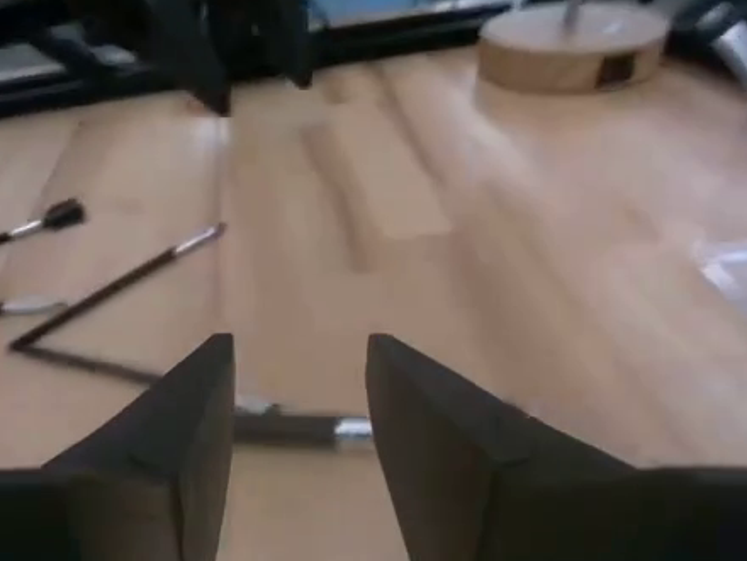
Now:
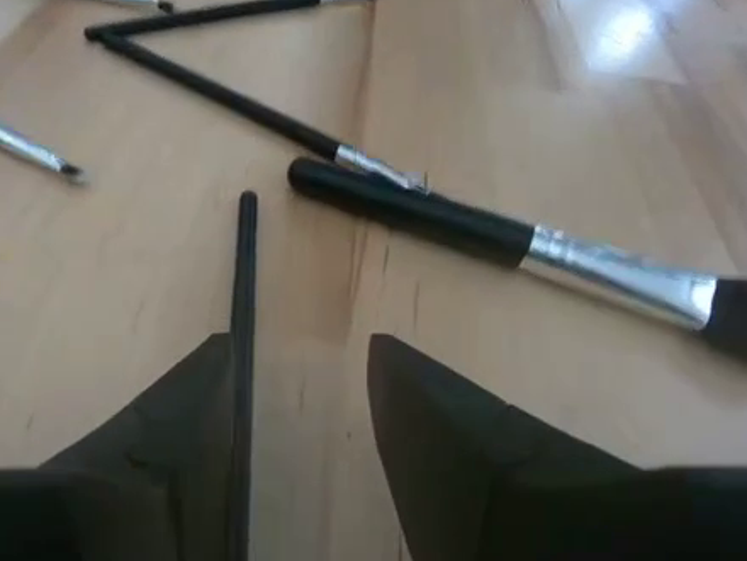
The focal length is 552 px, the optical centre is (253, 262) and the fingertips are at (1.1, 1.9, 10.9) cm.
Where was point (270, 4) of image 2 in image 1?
[136, 273]
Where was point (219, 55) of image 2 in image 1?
[106, 330]
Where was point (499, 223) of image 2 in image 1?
[315, 422]
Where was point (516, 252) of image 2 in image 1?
[331, 438]
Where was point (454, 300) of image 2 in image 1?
[298, 490]
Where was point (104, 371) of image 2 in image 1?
out of view
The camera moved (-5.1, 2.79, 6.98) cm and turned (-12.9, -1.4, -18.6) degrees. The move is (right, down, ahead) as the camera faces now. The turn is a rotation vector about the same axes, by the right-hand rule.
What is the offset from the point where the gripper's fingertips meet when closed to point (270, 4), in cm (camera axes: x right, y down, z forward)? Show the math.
Same point in image 1: (136, 273)
Lens distortion: small
Corrected for the turn = (136, 273) rotated by (12.9, 1.4, 18.6) degrees = (170, 112)
Shift in y = 112 − 4 = 108 px
Pixels from centre = 112 − 262 = -150 px
Depth = (focal length × move down − pixels from centre × move ahead) ÷ shift = (552 × 2.79 − (-150) × 6.98) ÷ 108 = (1540.08 − (-1047)) ÷ 108 = 2587.08 ÷ 108 = 24.0 cm
Right of the camera = (x − centre x) × depth ÷ focal length = (270 − 253) × 24.0 ÷ 552 = 0.7 cm
Down from the camera = (y − centre y) × depth ÷ focal length = (4 − 262) × 24.0 ÷ 552 = -11.2 cm
From the fingertips = (right, down, depth) − fingertips = (0.7, -11.2, 24.0) − (1.1, 1.9, 10.9) = (-0.4, -13.1, 13.1) cm
Would closing now pinch that exact spot? no
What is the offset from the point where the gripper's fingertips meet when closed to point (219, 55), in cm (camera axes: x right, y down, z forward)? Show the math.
Same point in image 1: (106, 330)
Lens distortion: small
Corrected for the turn = (106, 330) rotated by (12.9, 1.4, 18.6) degrees = (125, 159)
Shift in y = 159 − 55 = 104 px
Pixels from centre = 159 − 262 = -103 px
Depth = (focal length × move down − pixels from centre × move ahead) ÷ shift = (552 × 2.79 − (-103) × 6.98) ÷ 104 = (1540.08 − (-718.94)) ÷ 104 = 2259.02 ÷ 104 = 21.7 cm
Right of the camera = (x − centre x) × depth ÷ focal length = (219 − 253) × 21.7 ÷ 552 = -1.3 cm
Down from the camera = (y − centre y) × depth ÷ focal length = (55 − 262) × 21.7 ÷ 552 = -8.1 cm
From the fingertips = (right, down, depth) − fingertips = (-1.3, -8.1, 21.7) − (1.1, 1.9, 10.9) = (-2.4, -10.0, 10.8) cm
Would closing now pinch that exact spot? no
